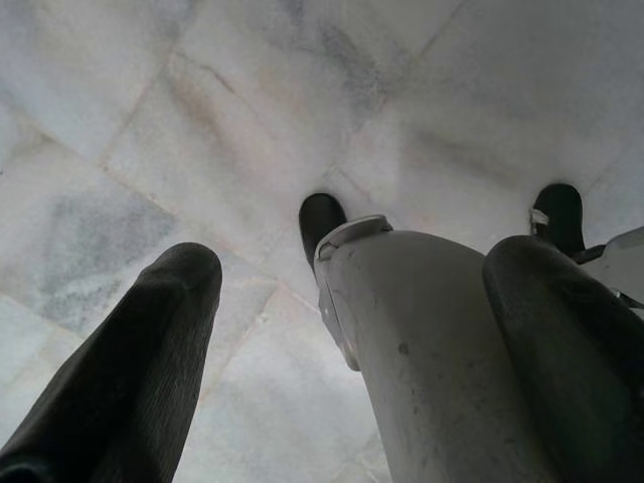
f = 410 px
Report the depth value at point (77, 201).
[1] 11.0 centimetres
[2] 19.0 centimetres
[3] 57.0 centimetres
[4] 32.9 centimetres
[3]
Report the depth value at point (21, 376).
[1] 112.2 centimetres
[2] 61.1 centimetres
[2]
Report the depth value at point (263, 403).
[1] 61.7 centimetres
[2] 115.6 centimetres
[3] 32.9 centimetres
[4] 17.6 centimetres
[1]
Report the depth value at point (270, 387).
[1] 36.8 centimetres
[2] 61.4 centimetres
[2]
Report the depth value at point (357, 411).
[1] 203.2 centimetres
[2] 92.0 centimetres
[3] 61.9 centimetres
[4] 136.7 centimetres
[3]
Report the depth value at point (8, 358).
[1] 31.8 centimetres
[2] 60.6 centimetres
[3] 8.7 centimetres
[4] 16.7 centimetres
[2]
